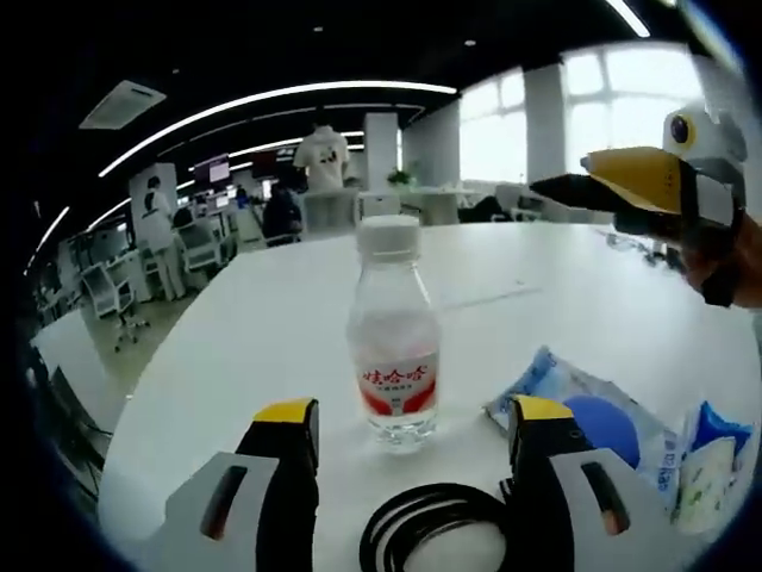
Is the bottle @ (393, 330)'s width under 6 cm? Yes.
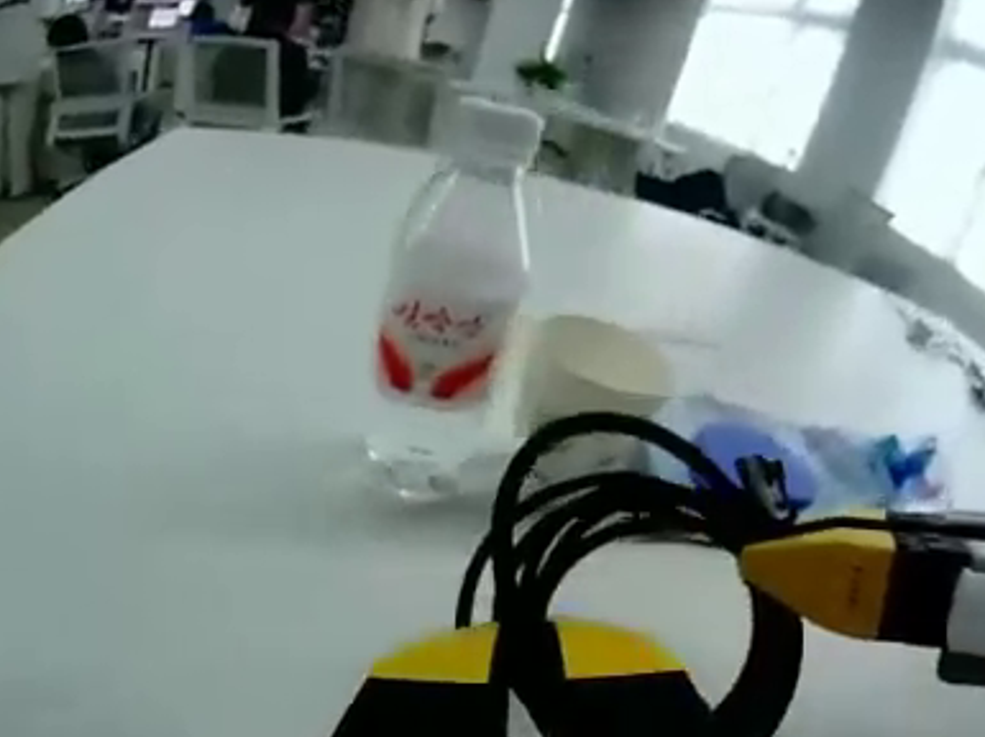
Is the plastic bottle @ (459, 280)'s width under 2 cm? No.
